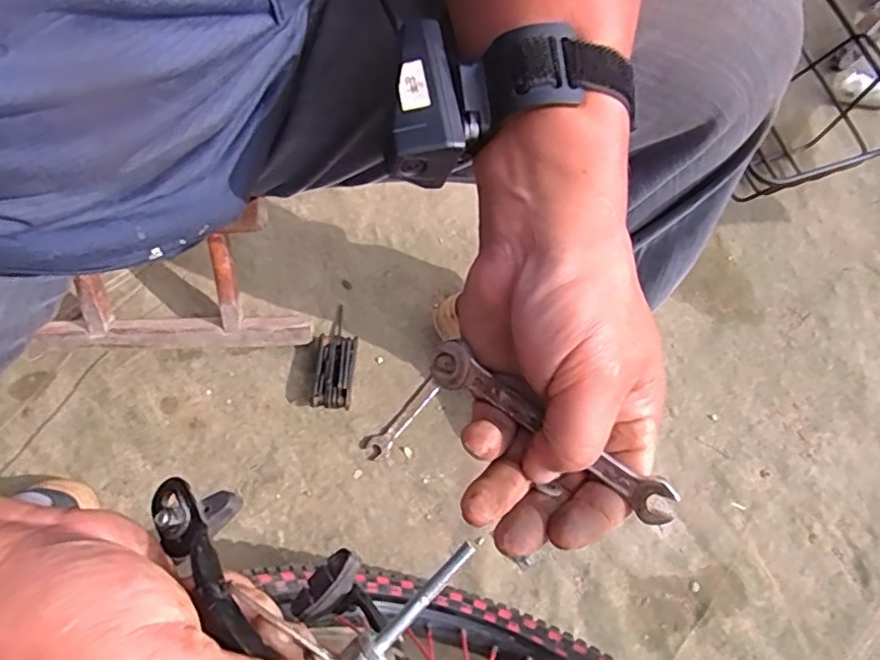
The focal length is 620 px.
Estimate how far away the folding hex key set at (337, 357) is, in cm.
73.4
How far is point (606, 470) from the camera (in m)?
0.27
